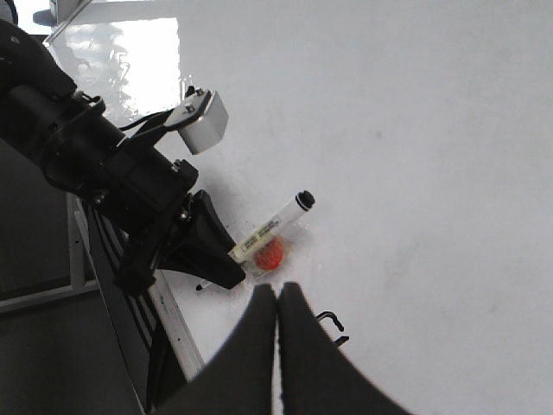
Q: If you measured straight from point x=281, y=240 to point x=213, y=367 with a ruler, what would you get? No need to be exact. Say it as you would aloud.
A: Twenty-nine centimetres.
Q: Point x=385, y=201 is how far from the camera? No need to be exact. Say it as you would aloud.
A: Thirty-four centimetres.
Q: I'd like the distance from the camera to point x=285, y=352. No need to be exact. Say it as you would aloud.
A: Eight centimetres.
Q: How far does the camera sit from point x=13, y=255? No need to be exact. Say it as you would aloud.
A: One hundred twenty-six centimetres.
Q: Which object has the greater depth, point x=64, y=20 or point x=213, y=367?
A: Point x=64, y=20.
Q: Tell me which of point x=281, y=240 and point x=113, y=360 sits nearer to the lens.
A: Point x=281, y=240.
Q: I want to know how far point x=113, y=360 is from point x=64, y=20. No need to be exact. Say it as you would aloud.
A: Eighty-two centimetres.
